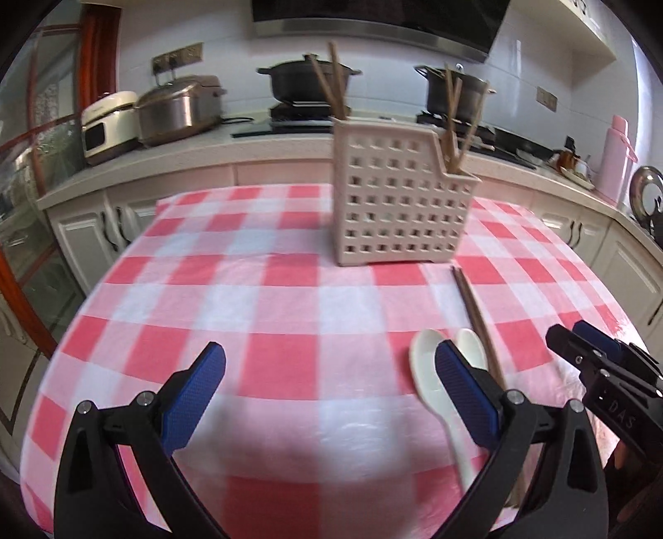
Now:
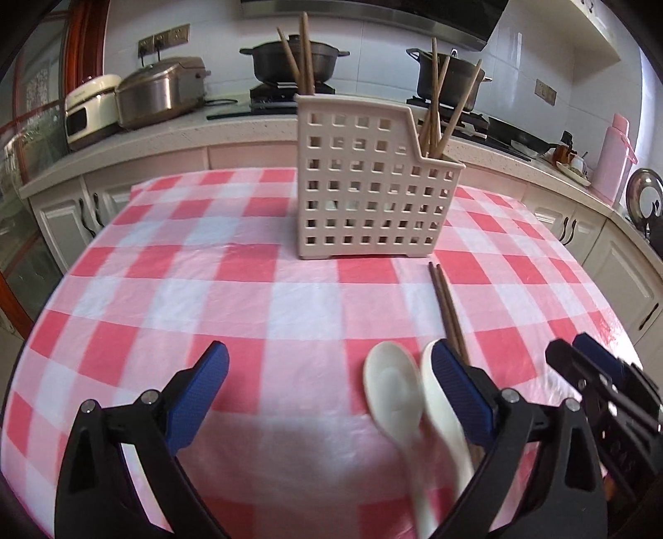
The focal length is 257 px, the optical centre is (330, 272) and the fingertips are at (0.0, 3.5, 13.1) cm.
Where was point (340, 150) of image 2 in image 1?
[377, 169]
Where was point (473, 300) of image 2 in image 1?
[492, 297]
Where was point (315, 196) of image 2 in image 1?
[355, 209]
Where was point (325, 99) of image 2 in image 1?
[365, 125]
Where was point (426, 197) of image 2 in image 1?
[448, 208]
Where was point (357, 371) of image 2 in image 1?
[401, 357]
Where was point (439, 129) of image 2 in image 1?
[456, 145]
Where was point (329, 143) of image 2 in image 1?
[367, 163]
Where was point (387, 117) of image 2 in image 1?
[415, 139]
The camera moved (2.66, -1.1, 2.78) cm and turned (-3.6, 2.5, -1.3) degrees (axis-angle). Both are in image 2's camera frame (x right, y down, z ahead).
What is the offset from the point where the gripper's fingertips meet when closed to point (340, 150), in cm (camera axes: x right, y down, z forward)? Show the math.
In image 1: (377, 169)
Lens distortion: too large to triangulate
Estimated depth ~ 17.6 cm
Right of the camera ~ 0.8 cm
Down from the camera ~ -9.1 cm
Offset = (right, down, depth) - fingertips = (0.8, -9.1, 17.6) - (0.0, 3.5, 13.1) = (0.8, -12.6, 4.5) cm
Between the fingers? no
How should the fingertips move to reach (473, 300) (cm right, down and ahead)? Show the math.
In image 1: (492, 297)
Lens distortion: too large to triangulate
Estimated depth ~ 22.0 cm
Right of the camera ~ 13.8 cm
Down from the camera ~ 2.7 cm
Offset = (right, down, depth) - fingertips = (13.8, 2.7, 22.0) - (0.0, 3.5, 13.1) = (13.8, -0.8, 8.9) cm
Between the fingers? no
